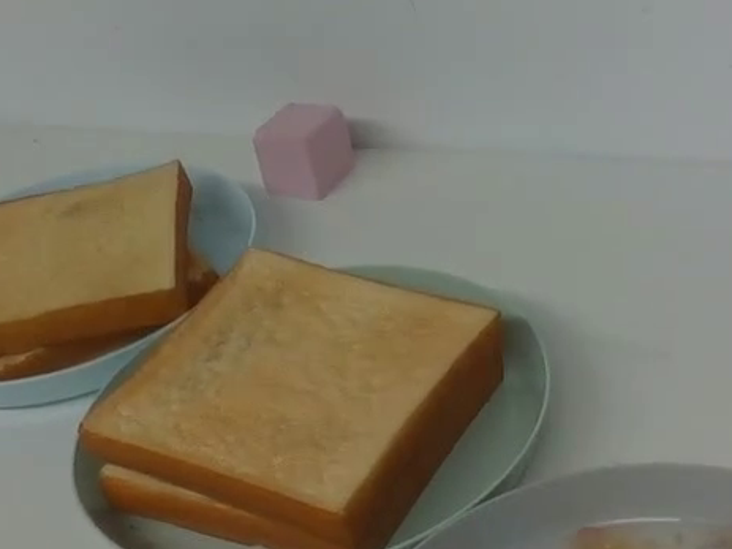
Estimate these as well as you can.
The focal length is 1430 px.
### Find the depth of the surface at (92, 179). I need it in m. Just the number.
0.754

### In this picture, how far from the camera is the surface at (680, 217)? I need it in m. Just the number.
0.637

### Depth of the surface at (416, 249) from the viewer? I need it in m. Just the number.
0.663

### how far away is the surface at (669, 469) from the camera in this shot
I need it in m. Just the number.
0.480

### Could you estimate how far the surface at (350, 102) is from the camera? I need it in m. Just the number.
0.741

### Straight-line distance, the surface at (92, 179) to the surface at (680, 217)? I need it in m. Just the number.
0.308

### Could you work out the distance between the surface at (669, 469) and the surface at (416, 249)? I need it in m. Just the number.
0.213

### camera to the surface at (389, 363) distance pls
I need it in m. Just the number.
0.526

